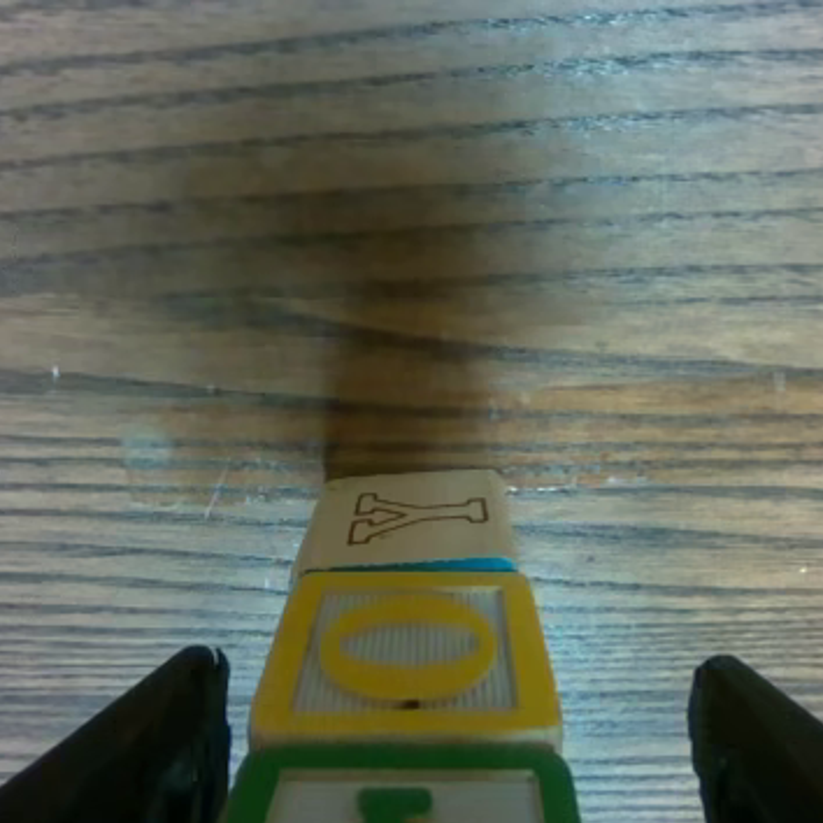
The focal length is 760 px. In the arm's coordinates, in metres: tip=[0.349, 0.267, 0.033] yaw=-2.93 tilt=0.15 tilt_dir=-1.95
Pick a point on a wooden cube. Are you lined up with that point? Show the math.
Wooden cube: pixel (408, 661)
Going straight down, the gripper lands at: (463, 549)
Error right in the image ≈ -0.008 m
Error up in the image ≈ 0.014 m, after correcting for the viewing angle (in raw pixels, the point is below the landing spot)
Image right, in the arm's axes = (cos(yaw), sin(yaw)) = (cos(-2.93), sin(-2.93)) = (-0.978, -0.210)
Image up, in the arm's axes = (-sin(yaw), cos(yaw)) = (0.210, -0.978)
Move = error right × image right + error up × image up = -0.008 × (-0.978, -0.210) + 0.014 × (0.210, -0.978) = (0.011, -0.012) m
New position = tip + move = (0.349, 0.267) + (0.011, -0.012) = (0.360, 0.255) m
Distance to move = √(0.011² + (-0.012)²) = 0.016 m
Lined up (within 0.02 m)? 0.016 < 0.02, so yes
